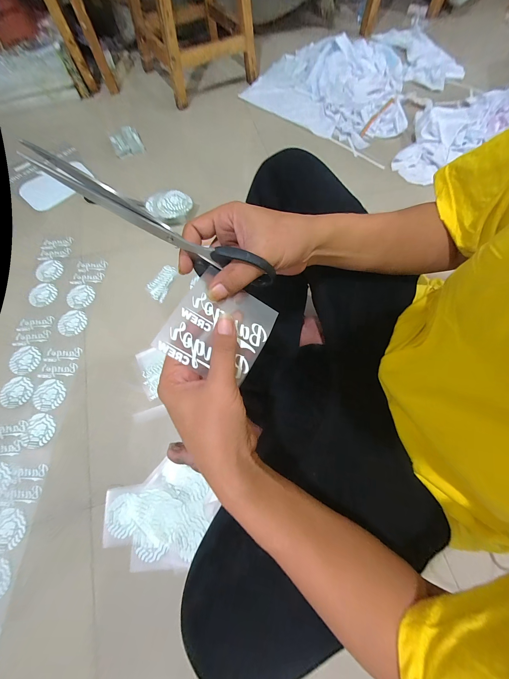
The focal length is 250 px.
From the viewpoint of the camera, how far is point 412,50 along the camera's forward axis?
0.955m

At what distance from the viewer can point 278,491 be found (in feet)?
0.733

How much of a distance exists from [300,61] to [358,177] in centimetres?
57.8

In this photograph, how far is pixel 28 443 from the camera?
0.504 meters

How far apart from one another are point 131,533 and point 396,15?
2.092m

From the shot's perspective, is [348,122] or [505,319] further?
[348,122]

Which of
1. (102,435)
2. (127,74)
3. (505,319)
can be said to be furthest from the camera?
(127,74)

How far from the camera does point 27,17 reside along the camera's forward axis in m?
0.825

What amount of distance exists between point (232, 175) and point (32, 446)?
87.3cm

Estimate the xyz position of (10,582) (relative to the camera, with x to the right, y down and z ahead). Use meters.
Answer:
(-0.417, 0.414, 0.426)

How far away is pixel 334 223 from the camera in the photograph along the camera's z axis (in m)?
0.272

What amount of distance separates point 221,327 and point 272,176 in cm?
31.2

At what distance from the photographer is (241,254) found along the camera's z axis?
228 mm

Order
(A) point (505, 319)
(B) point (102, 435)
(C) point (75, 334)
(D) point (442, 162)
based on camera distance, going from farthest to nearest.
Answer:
(D) point (442, 162), (C) point (75, 334), (B) point (102, 435), (A) point (505, 319)

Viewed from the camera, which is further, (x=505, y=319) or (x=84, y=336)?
(x=84, y=336)

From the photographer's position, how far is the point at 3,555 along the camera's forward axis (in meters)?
0.445

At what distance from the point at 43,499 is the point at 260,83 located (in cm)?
137.4

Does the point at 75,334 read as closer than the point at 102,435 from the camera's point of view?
No

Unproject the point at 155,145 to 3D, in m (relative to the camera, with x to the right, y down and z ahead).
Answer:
(-0.312, -0.612, 0.789)

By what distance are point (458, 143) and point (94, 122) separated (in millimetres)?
1142

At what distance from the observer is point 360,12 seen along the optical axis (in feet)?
3.681

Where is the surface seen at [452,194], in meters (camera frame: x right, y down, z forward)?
(0.249, -0.182, 0.315)

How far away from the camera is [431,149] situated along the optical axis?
76.5 cm
